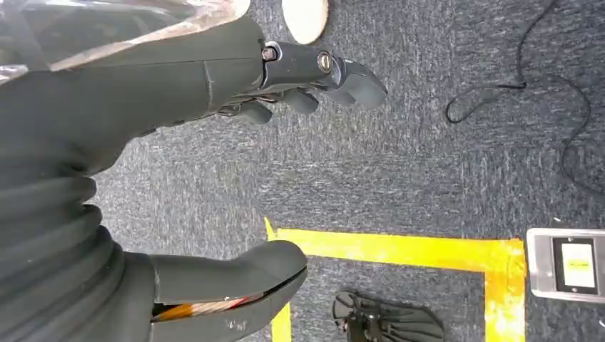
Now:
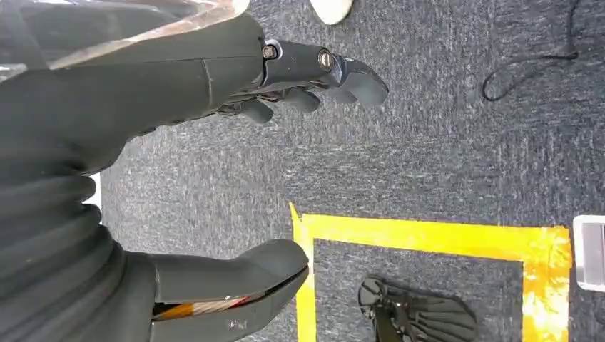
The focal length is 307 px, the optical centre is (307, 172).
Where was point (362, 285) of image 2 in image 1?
[337, 298]
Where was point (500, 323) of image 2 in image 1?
[465, 330]
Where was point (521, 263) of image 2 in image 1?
[482, 274]
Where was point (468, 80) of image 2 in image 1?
[433, 103]
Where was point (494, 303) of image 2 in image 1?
[459, 312]
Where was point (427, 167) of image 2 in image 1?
[397, 184]
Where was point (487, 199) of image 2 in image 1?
[452, 214]
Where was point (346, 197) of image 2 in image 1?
[320, 212]
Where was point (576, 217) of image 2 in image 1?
[529, 230]
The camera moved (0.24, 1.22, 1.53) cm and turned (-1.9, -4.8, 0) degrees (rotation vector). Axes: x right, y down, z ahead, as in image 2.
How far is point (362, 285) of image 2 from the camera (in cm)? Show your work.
Same point in image 1: (337, 298)
Lens distortion: small
Corrected for the turn = (337, 298) rotated by (1.9, 4.8, 0) degrees = (363, 288)
Disparity in y = 288 - 285 = 3 px, too small to triangulate
Estimated depth ~ 64.5 cm
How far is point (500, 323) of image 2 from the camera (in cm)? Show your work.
Same point in image 1: (465, 330)
Lens distortion: small
Corrected for the turn = (465, 330) rotated by (1.9, 4.8, 0) degrees = (496, 325)
Disparity in x = 496 - 500 = -4 px, too small to triangulate
Estimated depth ~ 52.1 cm
